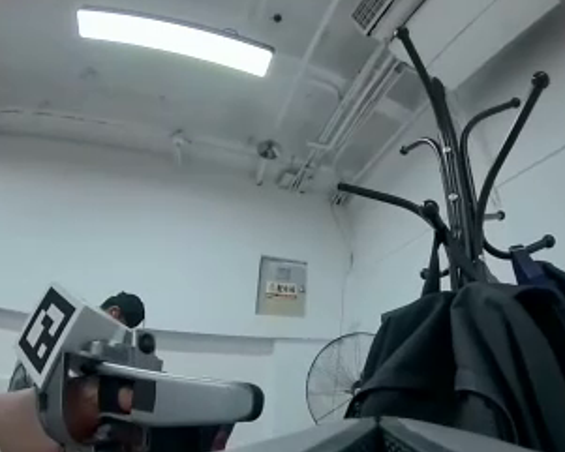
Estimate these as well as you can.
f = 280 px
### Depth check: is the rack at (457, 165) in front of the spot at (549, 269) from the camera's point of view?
no

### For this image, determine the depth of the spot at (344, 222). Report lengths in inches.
around 120.4 in

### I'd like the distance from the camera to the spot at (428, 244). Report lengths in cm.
around 172.8 cm

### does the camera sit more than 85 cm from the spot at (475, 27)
yes

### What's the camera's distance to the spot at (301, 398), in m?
around 2.263 m

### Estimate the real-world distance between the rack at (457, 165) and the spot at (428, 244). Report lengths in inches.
around 60.0 in

